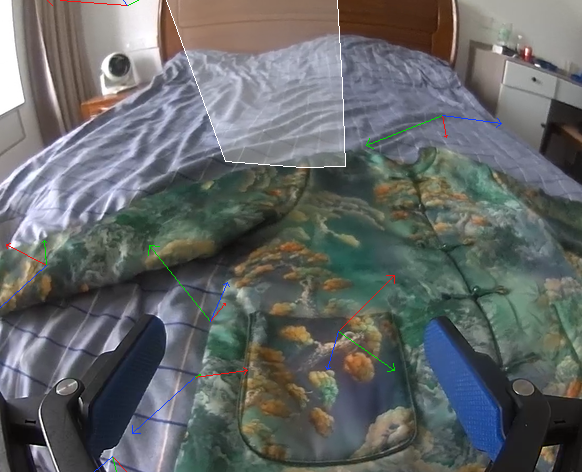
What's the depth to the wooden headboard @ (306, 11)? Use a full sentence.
The camera's distance to the wooden headboard @ (306, 11) comes out to 59.4 inches.
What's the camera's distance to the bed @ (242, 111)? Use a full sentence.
The depth at the bed @ (242, 111) is 35.7 inches.
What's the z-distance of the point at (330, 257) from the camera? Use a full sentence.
In this image, the depth of the point at (330, 257) is roughly 14.5 inches.
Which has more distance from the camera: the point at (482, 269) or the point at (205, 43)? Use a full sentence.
Of the point at (205, 43) and the point at (482, 269), the more distant from the viewpoint is the point at (205, 43).
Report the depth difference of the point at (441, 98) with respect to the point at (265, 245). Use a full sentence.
The camera's distance to the point at (441, 98) is greater than its distance to the point at (265, 245) by 30.9 inches.
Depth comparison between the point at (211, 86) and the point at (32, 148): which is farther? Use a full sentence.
Between the point at (211, 86) and the point at (32, 148), the one lying at greater depth is the point at (32, 148).
